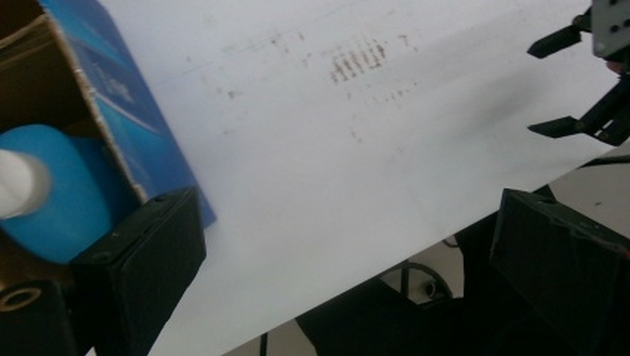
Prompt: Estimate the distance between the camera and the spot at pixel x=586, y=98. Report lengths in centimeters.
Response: roughly 42.0 centimeters

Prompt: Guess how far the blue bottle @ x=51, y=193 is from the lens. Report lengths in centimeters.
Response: roughly 16.8 centimeters

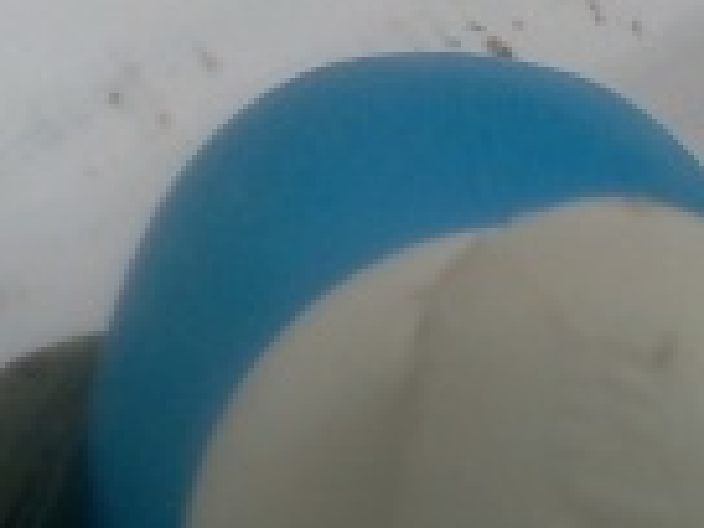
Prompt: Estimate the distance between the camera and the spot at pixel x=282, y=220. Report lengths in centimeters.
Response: roughly 7.8 centimeters

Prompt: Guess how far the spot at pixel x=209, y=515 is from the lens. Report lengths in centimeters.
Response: roughly 6.2 centimeters

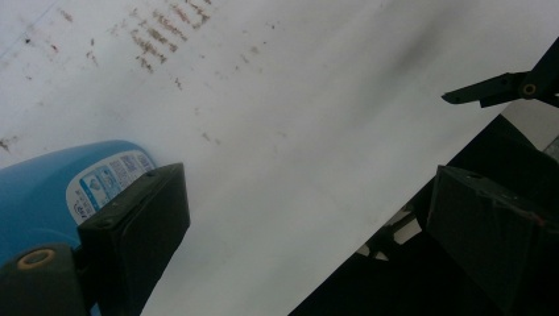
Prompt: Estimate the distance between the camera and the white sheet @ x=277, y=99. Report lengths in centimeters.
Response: roughly 22.7 centimeters

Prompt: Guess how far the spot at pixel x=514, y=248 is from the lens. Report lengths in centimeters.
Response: roughly 6.4 centimeters

